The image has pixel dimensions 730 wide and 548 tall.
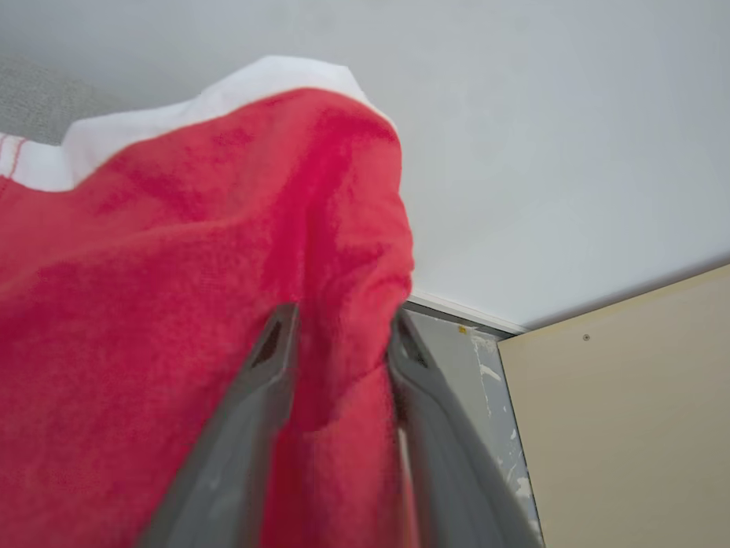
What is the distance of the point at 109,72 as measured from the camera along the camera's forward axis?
31.5cm

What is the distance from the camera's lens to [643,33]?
30.5 cm

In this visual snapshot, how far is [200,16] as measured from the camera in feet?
0.95

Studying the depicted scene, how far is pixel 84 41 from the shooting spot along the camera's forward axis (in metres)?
0.29

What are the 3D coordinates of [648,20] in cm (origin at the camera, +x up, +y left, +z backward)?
(19.1, -21.3, -29.7)

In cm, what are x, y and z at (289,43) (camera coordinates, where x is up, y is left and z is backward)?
(18.0, 5.9, -30.9)

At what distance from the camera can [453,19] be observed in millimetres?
299

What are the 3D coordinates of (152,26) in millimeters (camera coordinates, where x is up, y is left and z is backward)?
(187, 160, -293)

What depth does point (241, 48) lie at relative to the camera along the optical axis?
0.31 meters

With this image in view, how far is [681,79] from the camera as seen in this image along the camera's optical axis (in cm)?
33.9

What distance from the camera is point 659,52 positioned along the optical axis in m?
0.32

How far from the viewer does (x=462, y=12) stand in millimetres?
294
